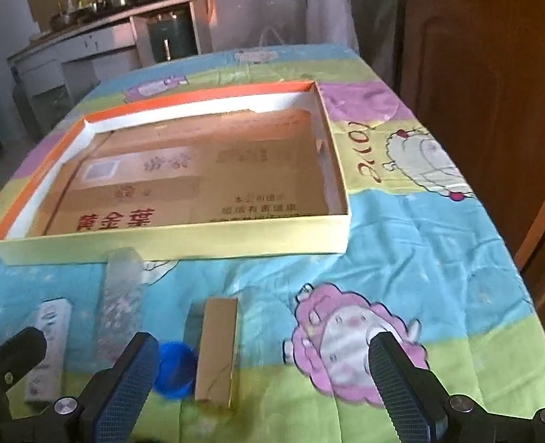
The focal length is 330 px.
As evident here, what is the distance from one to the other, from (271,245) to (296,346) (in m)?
0.066

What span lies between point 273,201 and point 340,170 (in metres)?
0.058

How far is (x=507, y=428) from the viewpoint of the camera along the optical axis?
0.058 metres

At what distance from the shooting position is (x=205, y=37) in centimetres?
162.9

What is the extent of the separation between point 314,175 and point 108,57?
201.1cm

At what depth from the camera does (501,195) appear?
53.8 centimetres

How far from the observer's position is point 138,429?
0.451ft

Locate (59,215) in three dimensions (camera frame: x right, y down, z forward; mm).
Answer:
(-203, -10, 270)

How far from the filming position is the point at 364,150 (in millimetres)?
302

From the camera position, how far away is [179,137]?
340mm

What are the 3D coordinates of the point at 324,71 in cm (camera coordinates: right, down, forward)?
(8.2, -23.8, 48.3)

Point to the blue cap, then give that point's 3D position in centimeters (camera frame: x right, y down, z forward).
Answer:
(174,368), at (-5.2, 7.8, 16.0)

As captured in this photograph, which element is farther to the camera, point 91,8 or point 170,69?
point 91,8

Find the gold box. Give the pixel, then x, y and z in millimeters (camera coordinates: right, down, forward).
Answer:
(217, 351), at (-27, 64, 153)

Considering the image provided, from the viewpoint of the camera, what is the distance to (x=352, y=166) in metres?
0.280

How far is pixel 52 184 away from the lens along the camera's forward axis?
1.006 feet

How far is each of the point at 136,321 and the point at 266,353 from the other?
7.9 centimetres

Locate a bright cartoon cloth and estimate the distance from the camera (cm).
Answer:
[407, 268], 20.0 cm

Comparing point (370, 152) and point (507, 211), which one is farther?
point (507, 211)
